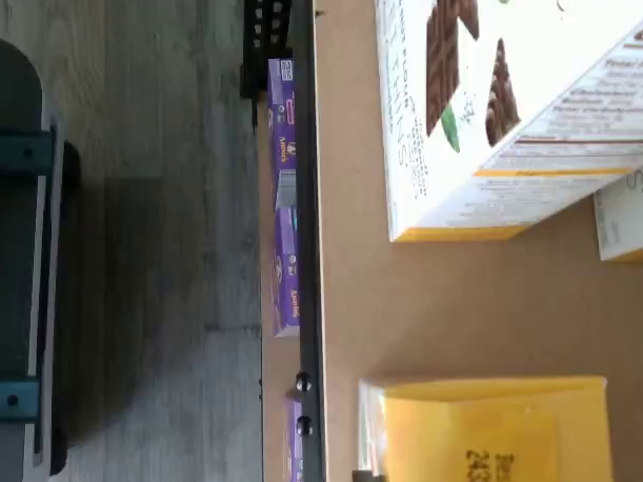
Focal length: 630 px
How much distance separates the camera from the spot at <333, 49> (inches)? I'd estimate 11 inches.
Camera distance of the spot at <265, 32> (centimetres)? It's roughly 86 centimetres from the lens.
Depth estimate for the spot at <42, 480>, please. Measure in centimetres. Somewhere near 65 centimetres.
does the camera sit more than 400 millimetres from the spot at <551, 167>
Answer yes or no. no
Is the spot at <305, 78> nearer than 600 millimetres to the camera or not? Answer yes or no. yes
